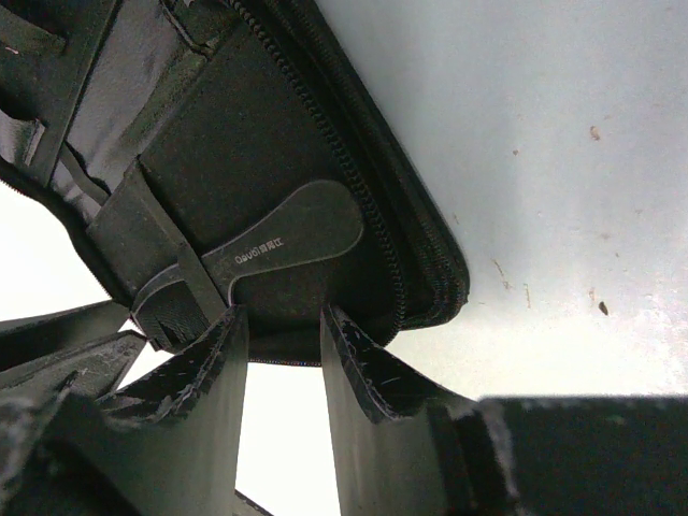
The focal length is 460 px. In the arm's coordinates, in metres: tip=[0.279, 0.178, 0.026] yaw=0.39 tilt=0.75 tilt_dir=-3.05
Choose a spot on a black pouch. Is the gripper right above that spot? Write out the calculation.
Black pouch: at (170, 115)
Going straight down, the gripper lands at: (296, 304)
Offset right in the picture ≈ -0.052 m
Offset up in the picture ≈ 0.050 m
Picture right, in the arm's axes = (cos(yaw), sin(yaw)) = (cos(0.39), sin(0.39)) = (0.925, 0.380)
Picture up, in the arm's axes = (-sin(yaw), cos(yaw)) = (-0.380, 0.925)
Move = offset right · picture right + offset up · picture up = -0.052 · (0.925, 0.380) + 0.050 · (-0.380, 0.925) = (-0.067, 0.026) m
Goal = tip + move = (0.279, 0.178) + (-0.067, 0.026) = (0.212, 0.204) m
Length of the move = √((-0.067)² + 0.026²) = 0.072 m
Lined up (within 0.02 m)? 0.072 ≥ 0.02, so no
